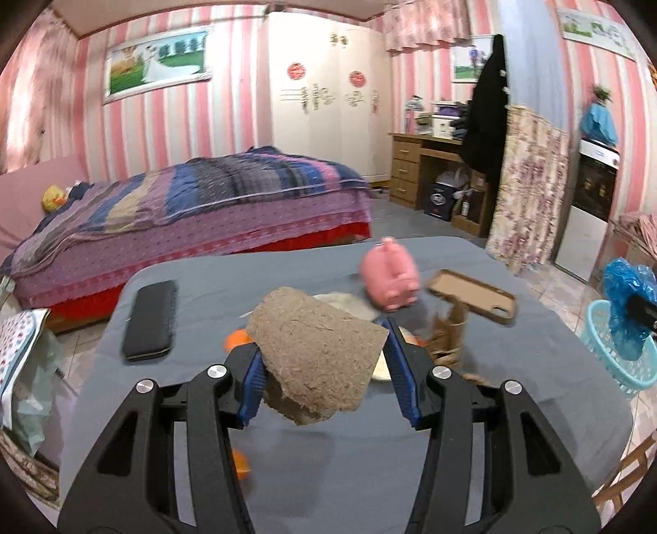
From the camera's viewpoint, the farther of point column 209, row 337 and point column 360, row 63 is point column 360, row 63.
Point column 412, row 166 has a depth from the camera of 2.21 m.
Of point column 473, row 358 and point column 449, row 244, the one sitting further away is point column 449, row 244.
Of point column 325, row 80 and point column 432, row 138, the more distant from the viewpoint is point column 325, row 80.
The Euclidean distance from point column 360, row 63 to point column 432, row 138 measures 1.40 m.
